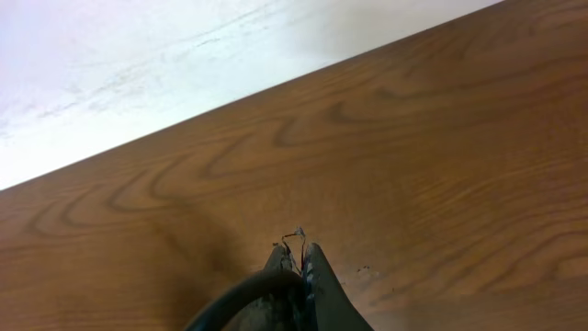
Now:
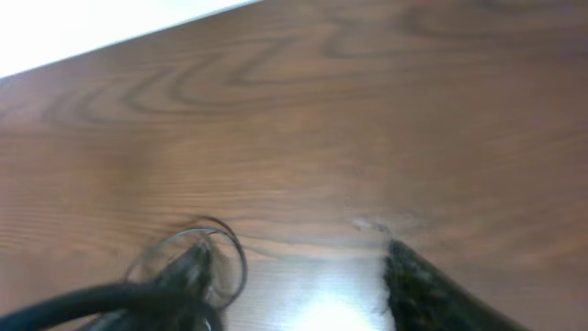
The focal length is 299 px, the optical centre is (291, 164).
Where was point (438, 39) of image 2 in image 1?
[356, 125]
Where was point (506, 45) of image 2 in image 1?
[405, 124]
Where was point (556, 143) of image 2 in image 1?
[457, 193]
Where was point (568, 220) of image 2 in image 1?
[481, 252]
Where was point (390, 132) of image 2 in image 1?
[334, 202]
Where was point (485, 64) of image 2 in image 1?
[394, 140]
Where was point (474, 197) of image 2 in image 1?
[409, 245]
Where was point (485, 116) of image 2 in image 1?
[403, 179]
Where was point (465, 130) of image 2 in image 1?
[390, 191]
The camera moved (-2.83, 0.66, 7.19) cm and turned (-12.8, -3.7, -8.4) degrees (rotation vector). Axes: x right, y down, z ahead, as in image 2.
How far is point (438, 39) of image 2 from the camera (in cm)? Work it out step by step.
Match in image 1: (356, 125)
Lens distortion: small
Corrected for the turn = (356, 125) rotated by (12.8, 3.7, 8.4) degrees = (391, 65)
Parallax in x = 391 - 438 = -47 px
Pixels from centre = 391 - 291 = 100 px
Depth = (focal length * move right - pixels from centre * move ahead) / parallax = (299 * (-2.83) - 100 * 7.19) / (-47) = (-846.17 - 719) / (-47) = -1565.17 / (-47) = 33.3 cm
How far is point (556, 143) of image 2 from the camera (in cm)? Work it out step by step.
Match in image 1: (457, 193)
Lens distortion: small
Corrected for the turn = (457, 193) rotated by (12.8, 3.7, 8.4) degrees = (481, 152)
Parallax in x = 481 - 556 = -75 px
Pixels from centre = 481 - 291 = 190 px
Depth = (focal length * move right - pixels from centre * move ahead) / parallax = (299 * (-2.83) - 190 * 7.19) / (-75) = (-846.17 - 1366.1) / (-75) = -2212.27 / (-75) = 29.5 cm
